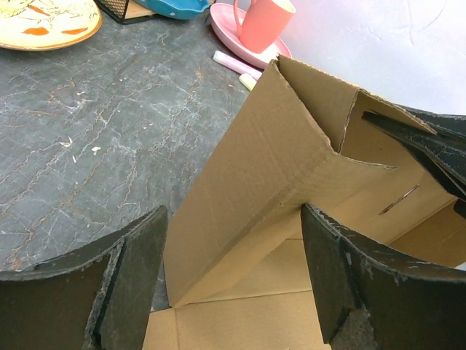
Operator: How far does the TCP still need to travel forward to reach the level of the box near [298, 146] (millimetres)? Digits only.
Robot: 9
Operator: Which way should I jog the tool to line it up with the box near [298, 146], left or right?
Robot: right
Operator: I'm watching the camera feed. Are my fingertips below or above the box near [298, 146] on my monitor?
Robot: below
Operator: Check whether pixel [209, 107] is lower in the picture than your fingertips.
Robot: no
